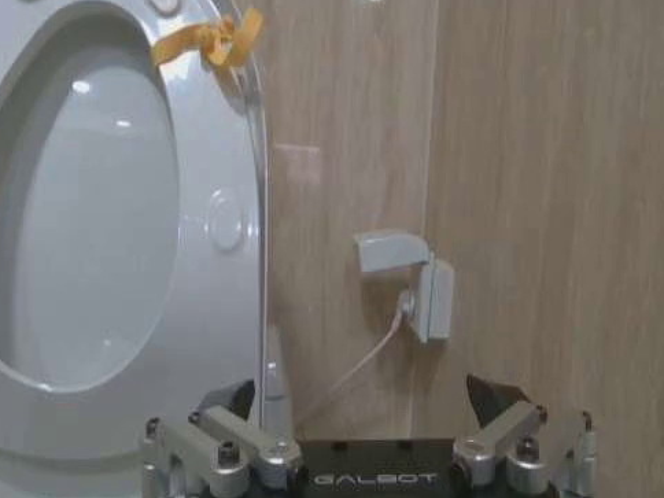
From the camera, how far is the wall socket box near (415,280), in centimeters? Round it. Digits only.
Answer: 75
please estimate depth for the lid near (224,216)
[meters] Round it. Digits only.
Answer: 0.44
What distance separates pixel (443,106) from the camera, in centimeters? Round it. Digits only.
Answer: 79
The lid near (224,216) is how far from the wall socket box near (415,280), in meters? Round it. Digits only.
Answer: 0.40
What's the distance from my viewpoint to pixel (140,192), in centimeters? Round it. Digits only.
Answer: 50
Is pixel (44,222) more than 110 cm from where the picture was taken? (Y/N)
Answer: N
